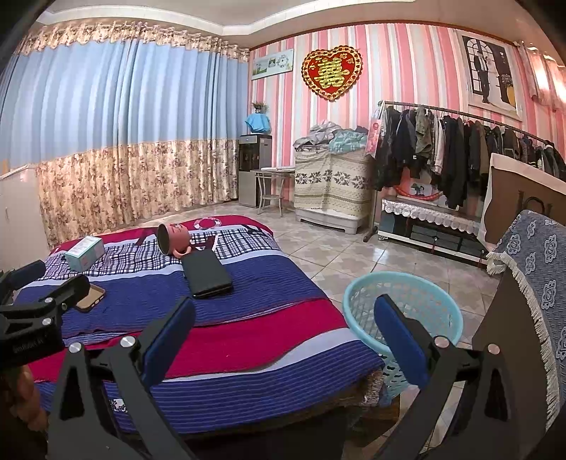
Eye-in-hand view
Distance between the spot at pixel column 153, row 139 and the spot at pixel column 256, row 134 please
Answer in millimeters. 1364
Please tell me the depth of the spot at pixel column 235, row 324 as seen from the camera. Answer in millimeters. 298
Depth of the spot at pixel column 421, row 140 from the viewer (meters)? 1.428
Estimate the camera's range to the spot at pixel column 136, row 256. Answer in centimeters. 44.9
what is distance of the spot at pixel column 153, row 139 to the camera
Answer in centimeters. 208.1
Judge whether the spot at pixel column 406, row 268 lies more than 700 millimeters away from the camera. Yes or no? Yes.
